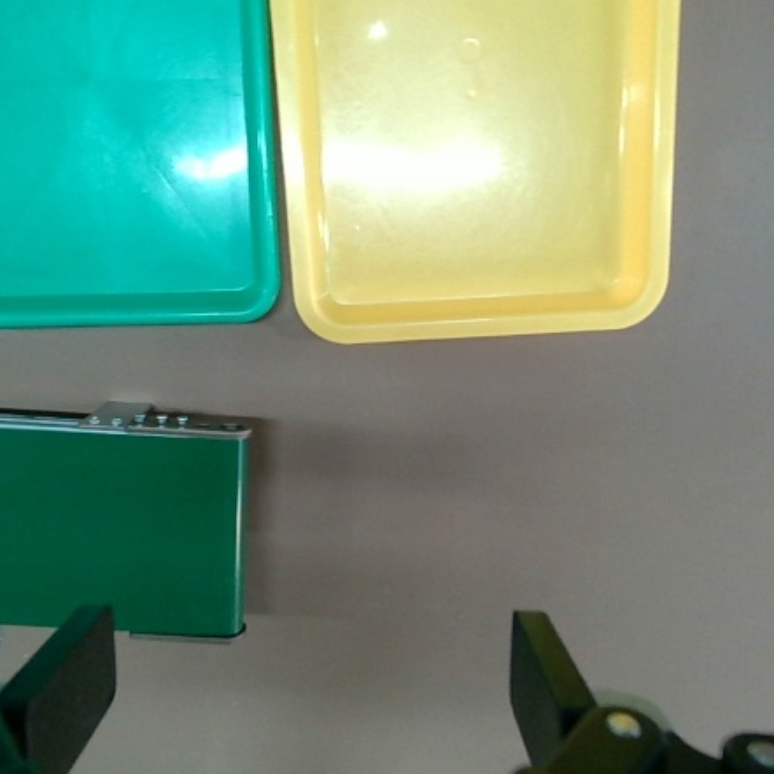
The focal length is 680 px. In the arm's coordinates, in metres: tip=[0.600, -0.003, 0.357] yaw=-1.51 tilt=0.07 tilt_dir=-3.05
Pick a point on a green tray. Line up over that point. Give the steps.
Green tray: at (88, 132)
Where the gripper would land: (343, 372)
Error right in the image ≈ -0.178 m
Error up in the image ≈ 0.177 m
Image right, in the arm's axes = (cos(yaw), sin(yaw)) = (cos(-1.51), sin(-1.51)) = (0.061, -0.998)
Image up, in the arm's axes = (-sin(yaw), cos(yaw)) = (0.998, 0.061)
Move = error right × image right + error up × image up = -0.178 × (0.061, -0.998) + 0.177 × (0.998, 0.061) = (0.166, 0.188) m
Target = tip + move = (0.600, -0.003) + (0.166, 0.188) = (0.766, 0.185) m
Length of the move = √(0.166² + 0.188²) = 0.251 m
Lined up to begin with (within 0.02 m)? 0.251 ≥ 0.02, so no
